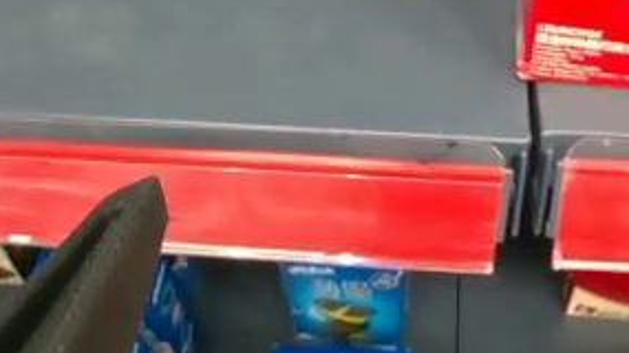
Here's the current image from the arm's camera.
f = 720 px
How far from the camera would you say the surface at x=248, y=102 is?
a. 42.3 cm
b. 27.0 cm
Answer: b
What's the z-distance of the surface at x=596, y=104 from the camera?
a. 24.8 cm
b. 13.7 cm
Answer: a
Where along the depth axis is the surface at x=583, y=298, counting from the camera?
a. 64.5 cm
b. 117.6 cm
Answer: a
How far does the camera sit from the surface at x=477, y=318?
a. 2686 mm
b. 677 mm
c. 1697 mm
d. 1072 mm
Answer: b
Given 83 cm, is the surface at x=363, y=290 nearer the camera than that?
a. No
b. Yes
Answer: b
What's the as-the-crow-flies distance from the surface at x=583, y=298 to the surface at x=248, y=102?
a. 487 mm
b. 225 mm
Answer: a
